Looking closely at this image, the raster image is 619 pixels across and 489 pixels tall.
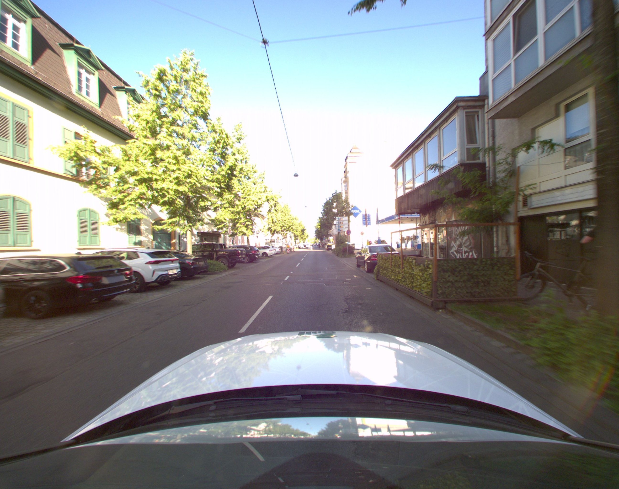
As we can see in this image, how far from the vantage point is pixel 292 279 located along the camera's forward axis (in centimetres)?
1015

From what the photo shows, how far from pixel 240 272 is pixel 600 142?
47.0ft

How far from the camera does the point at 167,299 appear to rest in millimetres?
7153

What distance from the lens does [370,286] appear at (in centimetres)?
838

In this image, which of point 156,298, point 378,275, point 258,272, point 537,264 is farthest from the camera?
point 258,272

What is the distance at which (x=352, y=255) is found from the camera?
24.6 m

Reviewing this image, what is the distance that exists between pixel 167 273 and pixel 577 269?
11.6 metres

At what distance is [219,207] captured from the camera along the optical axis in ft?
85.8

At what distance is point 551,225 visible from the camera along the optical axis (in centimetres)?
887

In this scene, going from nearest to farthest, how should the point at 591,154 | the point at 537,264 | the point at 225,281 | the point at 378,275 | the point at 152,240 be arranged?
the point at 591,154, the point at 537,264, the point at 378,275, the point at 225,281, the point at 152,240

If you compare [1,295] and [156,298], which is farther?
[156,298]

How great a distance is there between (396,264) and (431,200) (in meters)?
6.74

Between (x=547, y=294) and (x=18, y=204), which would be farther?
(x=18, y=204)

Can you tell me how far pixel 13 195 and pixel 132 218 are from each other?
12.9 ft

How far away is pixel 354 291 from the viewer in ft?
24.1

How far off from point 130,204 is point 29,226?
12.1 ft

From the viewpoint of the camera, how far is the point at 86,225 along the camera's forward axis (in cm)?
1261

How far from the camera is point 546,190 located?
294 inches

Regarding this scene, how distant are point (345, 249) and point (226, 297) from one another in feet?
62.9

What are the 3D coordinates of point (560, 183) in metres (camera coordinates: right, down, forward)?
(7.53, -1.79, 7.07)

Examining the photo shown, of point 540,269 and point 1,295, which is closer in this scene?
point 1,295

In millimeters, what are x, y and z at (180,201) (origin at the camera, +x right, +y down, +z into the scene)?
(-7934, -2439, 13785)

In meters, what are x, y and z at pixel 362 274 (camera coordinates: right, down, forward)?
(2.41, 1.56, 11.57)
